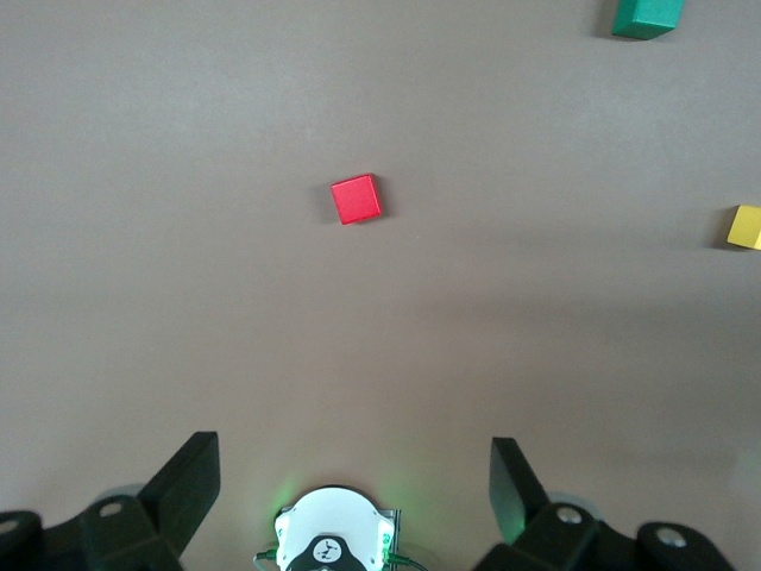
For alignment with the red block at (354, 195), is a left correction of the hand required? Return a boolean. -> true
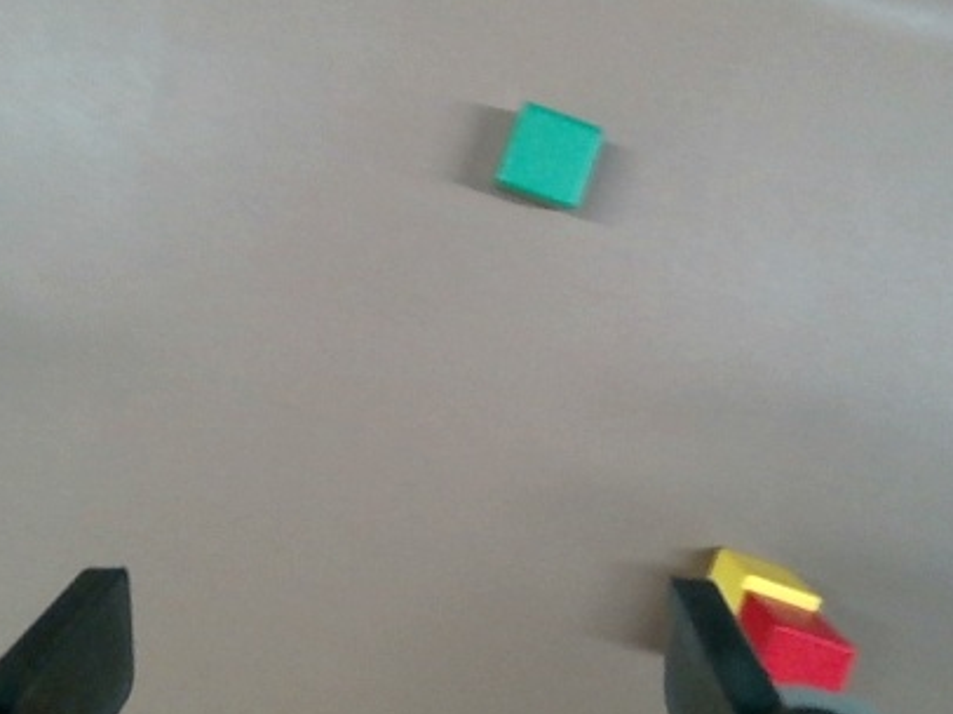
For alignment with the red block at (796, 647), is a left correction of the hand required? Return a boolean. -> false
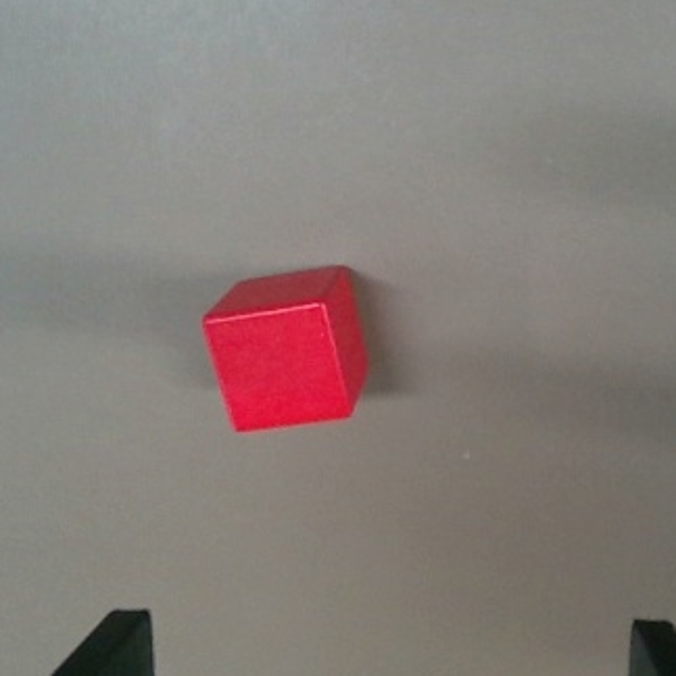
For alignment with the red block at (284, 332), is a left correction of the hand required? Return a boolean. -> true
